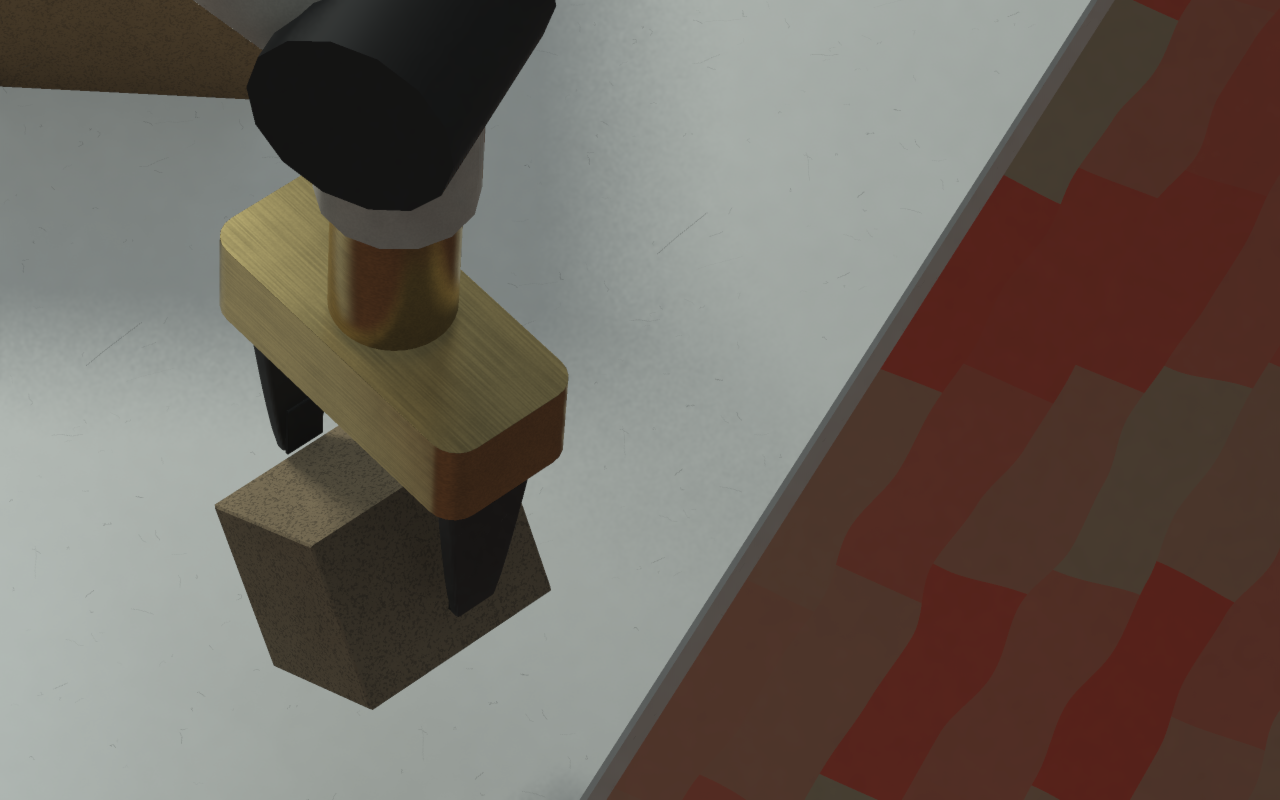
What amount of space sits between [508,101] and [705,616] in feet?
0.895

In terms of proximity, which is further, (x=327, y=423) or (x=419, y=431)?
(x=327, y=423)

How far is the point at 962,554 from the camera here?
333.6 centimetres

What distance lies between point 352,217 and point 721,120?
49.5 cm

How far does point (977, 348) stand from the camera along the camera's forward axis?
343.7 cm

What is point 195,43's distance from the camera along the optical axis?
2319mm

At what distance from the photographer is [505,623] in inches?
86.10

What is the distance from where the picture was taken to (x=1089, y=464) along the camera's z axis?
338.8cm

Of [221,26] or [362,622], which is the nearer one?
[362,622]

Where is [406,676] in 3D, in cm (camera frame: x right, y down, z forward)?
(-8.5, 10.0, 204.7)

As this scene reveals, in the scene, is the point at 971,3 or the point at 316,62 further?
the point at 971,3

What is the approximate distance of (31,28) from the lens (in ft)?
7.584

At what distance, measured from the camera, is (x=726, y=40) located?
2391 mm

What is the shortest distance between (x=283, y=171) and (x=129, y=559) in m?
0.211

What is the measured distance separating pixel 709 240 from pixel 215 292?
20.5 cm

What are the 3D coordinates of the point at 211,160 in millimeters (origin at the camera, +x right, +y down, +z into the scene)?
(-176, -99, 2323)

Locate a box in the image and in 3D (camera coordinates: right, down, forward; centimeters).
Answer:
[358, 573], at (-10.1, 6.2, 202.4)

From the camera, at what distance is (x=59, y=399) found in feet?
7.341
